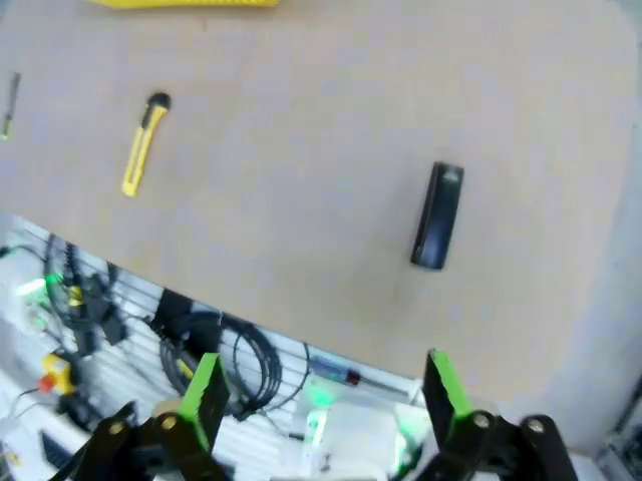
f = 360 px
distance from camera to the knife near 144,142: 43.0 cm.
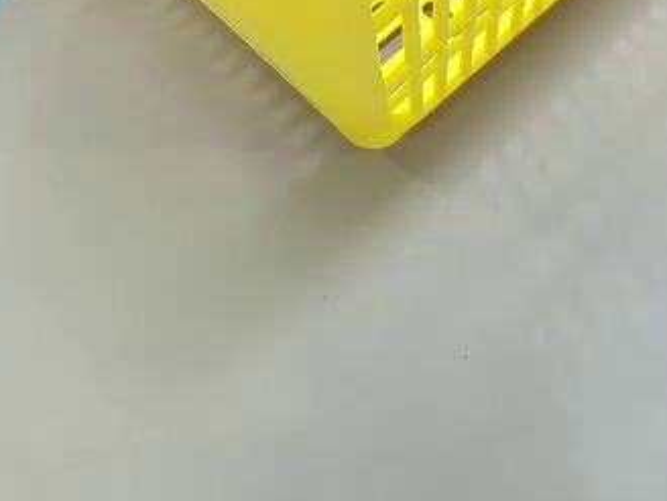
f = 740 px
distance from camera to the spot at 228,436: 25.0 cm.
